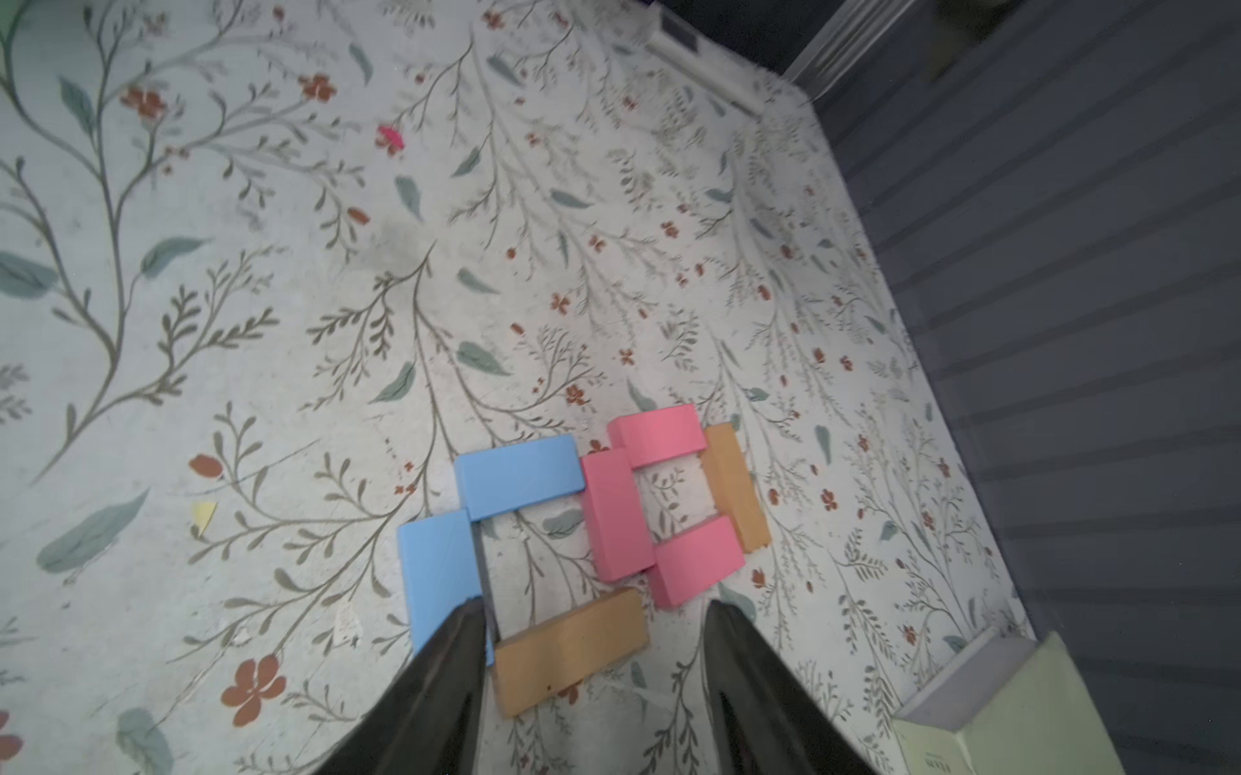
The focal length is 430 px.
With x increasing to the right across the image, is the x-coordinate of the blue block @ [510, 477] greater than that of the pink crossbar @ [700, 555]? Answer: no
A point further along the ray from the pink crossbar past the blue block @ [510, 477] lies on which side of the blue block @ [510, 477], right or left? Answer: left
